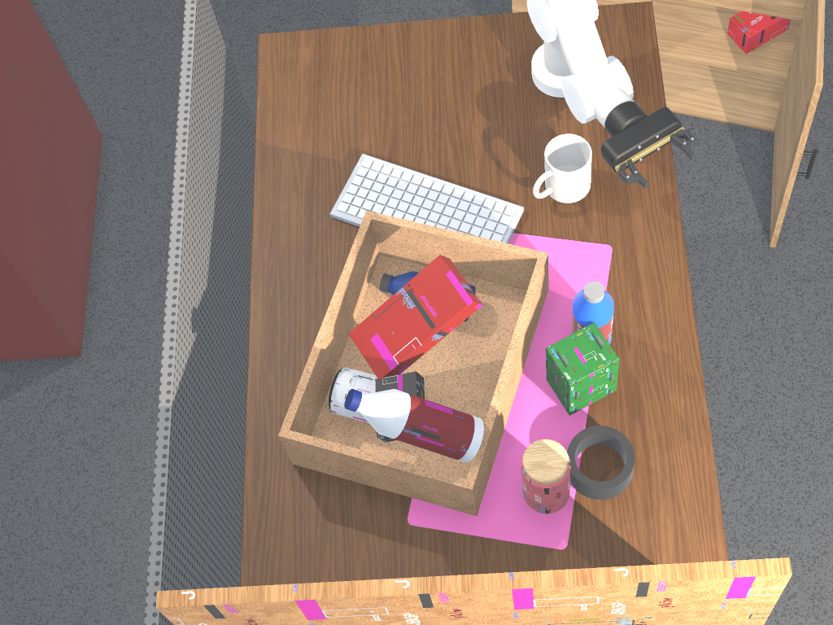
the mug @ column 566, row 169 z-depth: 2.27 m
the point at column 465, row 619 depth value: 1.67 m
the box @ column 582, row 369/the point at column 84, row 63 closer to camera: the box @ column 582, row 369
